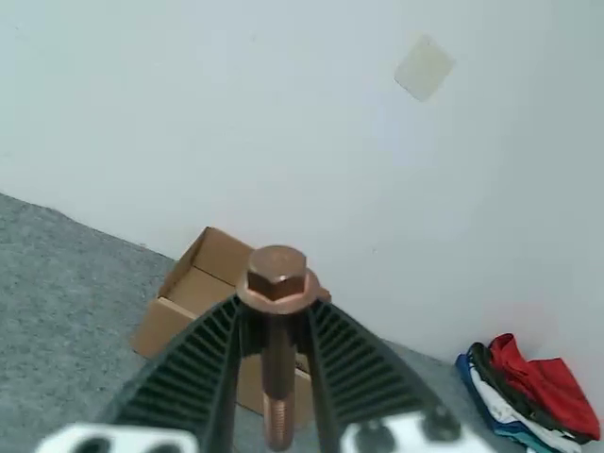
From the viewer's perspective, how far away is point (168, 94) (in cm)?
47.1

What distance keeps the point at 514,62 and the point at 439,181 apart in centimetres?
16.6

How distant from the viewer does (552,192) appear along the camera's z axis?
61.5 cm

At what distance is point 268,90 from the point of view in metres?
0.486

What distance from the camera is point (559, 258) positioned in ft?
2.223

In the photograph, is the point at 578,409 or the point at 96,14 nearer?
the point at 96,14

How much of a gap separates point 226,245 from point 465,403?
0.451 m

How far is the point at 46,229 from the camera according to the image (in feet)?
1.569

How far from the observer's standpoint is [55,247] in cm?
46.1

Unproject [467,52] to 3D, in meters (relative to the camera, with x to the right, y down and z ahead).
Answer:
(0.196, -0.204, 0.501)

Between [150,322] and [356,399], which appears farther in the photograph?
[150,322]

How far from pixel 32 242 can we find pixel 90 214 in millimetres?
83

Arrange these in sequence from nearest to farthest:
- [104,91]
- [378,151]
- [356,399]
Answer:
[356,399] → [104,91] → [378,151]

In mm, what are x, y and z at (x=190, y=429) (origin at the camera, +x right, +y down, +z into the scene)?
(-20, 37, 78)

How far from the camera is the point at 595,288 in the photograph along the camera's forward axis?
2.373 feet

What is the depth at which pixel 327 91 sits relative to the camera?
49.6cm

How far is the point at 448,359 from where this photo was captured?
75.0cm

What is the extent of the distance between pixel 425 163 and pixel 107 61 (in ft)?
1.293

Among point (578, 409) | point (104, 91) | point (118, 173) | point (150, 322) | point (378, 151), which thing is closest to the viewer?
point (150, 322)

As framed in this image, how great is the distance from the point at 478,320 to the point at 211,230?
1.543 feet

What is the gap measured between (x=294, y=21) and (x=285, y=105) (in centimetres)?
8.8

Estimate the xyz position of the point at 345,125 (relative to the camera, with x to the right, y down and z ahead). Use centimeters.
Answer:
(5.6, -12.3, 52.0)

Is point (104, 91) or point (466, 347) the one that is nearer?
point (104, 91)
